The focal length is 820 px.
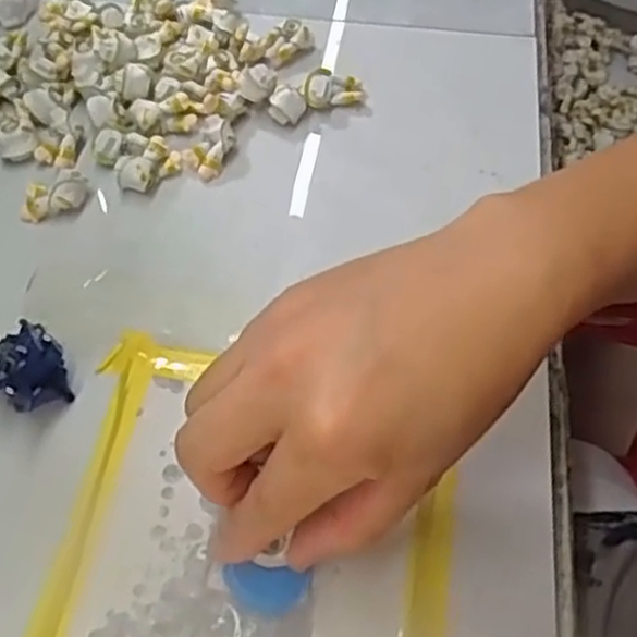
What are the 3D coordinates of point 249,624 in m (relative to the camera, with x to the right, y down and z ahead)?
(-0.022, 0.098, 0.281)

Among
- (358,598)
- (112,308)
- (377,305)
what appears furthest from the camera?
(112,308)

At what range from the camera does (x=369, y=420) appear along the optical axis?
0.228 m

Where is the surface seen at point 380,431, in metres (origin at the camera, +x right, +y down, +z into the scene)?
(0.017, 0.030, 0.228)

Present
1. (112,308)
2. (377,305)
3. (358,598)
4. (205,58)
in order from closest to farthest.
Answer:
(377,305) < (358,598) < (112,308) < (205,58)

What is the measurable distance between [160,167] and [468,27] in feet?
0.666

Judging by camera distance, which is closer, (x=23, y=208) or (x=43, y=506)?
(x=43, y=506)

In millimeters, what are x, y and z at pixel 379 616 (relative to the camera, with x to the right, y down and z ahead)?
(20, 97, 285)

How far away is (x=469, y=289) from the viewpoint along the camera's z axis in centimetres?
24.5

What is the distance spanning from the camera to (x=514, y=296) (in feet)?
0.806

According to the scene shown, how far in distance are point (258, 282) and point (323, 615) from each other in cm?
13.7

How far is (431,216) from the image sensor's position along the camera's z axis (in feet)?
1.258

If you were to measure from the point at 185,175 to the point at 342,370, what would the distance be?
0.624ft

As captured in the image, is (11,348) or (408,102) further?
(408,102)

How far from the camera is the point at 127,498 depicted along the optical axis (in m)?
0.305

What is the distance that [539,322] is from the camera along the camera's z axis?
0.247 metres

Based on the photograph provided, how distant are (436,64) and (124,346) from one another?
9.13 inches

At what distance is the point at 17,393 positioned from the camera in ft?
0.985

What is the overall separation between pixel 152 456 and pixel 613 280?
174 mm

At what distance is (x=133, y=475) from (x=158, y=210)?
0.430 feet

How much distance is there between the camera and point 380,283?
0.251 meters

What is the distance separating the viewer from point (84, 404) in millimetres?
327

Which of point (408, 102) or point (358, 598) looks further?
point (408, 102)
